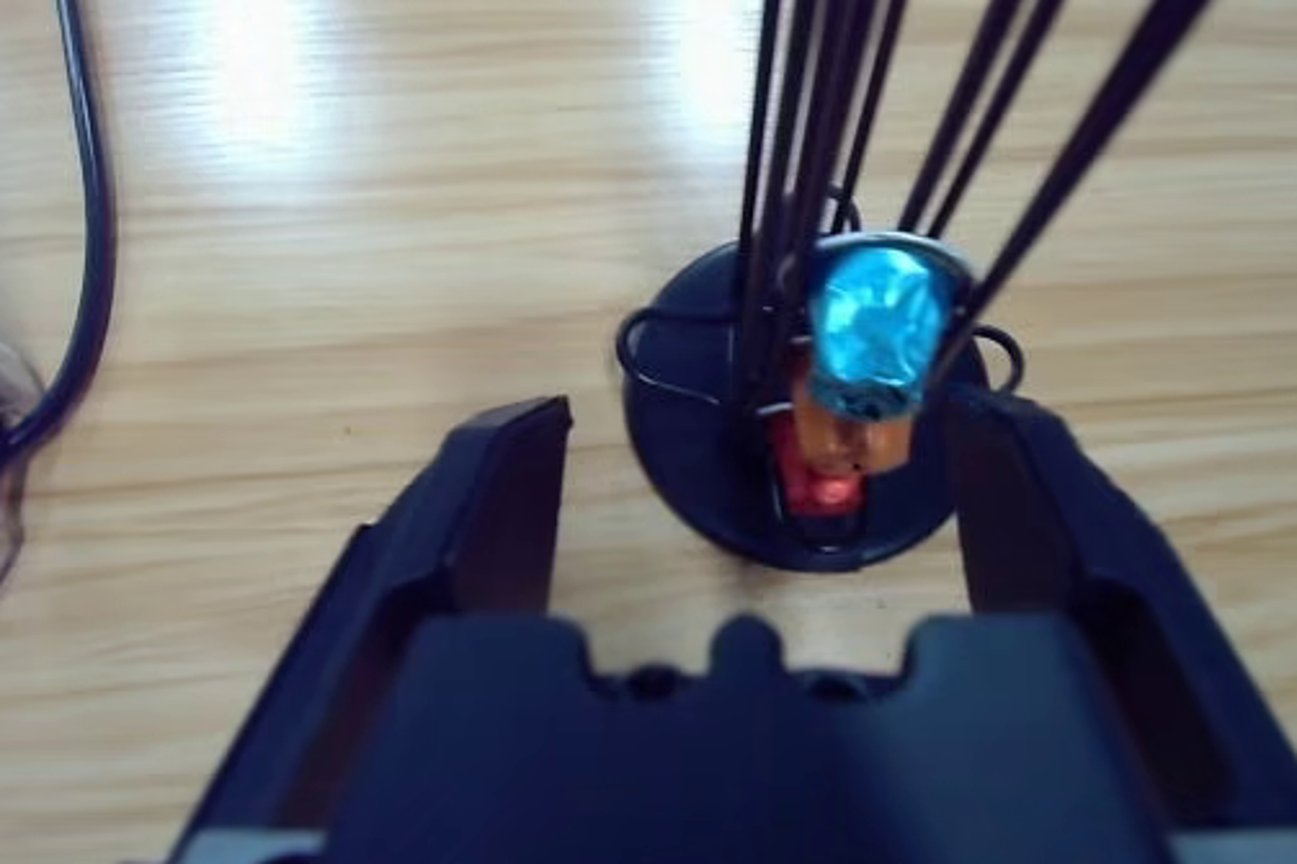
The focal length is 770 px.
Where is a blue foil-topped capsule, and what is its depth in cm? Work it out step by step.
Location: (885, 287)
Edges: (848, 415), (899, 236)
Apparent size = sqrt((899 - 848)^2 + (415 - 236)^2) = 186 px
True size ≈ 3.2 cm
Depth = focal length * true size / apparent size = 770 * 3.2 / 186 = 13.2 cm
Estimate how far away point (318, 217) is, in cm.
24.1
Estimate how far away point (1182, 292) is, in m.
0.261
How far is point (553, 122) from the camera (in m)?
0.263
